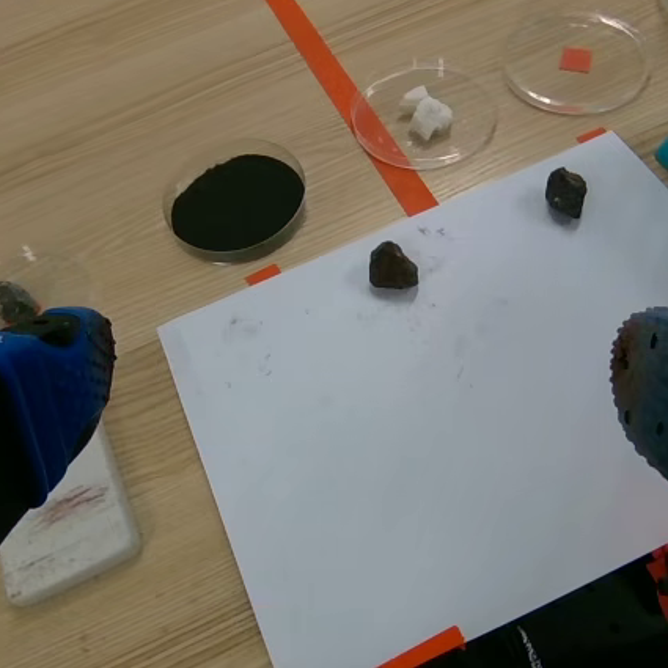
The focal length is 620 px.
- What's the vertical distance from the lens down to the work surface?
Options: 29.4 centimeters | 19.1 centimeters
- 29.4 centimeters
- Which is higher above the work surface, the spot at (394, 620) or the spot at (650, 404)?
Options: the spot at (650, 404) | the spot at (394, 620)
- the spot at (650, 404)
